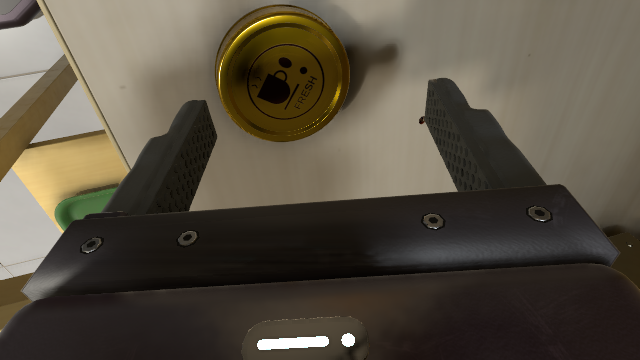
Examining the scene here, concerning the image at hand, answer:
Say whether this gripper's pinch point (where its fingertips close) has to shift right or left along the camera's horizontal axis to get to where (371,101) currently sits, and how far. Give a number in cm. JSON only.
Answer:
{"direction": "right", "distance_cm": 3.4}

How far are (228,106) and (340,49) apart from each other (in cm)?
6.5

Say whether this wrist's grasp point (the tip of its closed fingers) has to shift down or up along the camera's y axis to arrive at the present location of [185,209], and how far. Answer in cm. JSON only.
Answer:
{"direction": "down", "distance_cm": 4.2}

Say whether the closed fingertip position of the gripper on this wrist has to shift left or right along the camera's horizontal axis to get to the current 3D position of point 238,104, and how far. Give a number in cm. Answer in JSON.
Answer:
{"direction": "left", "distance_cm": 4.2}

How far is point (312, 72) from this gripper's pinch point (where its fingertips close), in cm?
3.8

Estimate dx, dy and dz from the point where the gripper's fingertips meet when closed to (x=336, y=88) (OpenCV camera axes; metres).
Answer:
(0.010, -0.019, 0.037)

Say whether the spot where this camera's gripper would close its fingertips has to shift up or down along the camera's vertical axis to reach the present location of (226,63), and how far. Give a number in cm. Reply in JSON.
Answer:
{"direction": "up", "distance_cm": 2.5}

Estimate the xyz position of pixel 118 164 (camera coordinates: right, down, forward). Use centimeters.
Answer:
(-37.3, -2.9, 66.1)

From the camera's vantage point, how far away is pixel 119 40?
17.0cm

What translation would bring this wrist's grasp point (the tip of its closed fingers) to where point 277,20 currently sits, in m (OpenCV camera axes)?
(-0.019, -0.044, 0.008)

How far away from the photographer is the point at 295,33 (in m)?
0.175

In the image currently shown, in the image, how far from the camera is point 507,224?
0.069 metres

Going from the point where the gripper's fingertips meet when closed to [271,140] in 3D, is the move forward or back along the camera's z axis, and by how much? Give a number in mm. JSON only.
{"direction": "forward", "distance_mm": 45}

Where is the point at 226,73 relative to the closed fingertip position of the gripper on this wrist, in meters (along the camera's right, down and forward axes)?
(-0.045, -0.021, 0.016)

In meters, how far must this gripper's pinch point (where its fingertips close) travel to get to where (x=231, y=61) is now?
0.051

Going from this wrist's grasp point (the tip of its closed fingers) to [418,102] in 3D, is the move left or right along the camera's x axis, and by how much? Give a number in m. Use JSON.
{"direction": "right", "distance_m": 0.066}

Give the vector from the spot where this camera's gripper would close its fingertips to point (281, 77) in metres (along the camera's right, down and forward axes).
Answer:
(-0.019, -0.022, 0.026)

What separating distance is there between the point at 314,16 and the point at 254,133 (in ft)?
0.225

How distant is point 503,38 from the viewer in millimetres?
222

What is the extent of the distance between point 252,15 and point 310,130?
0.067 meters
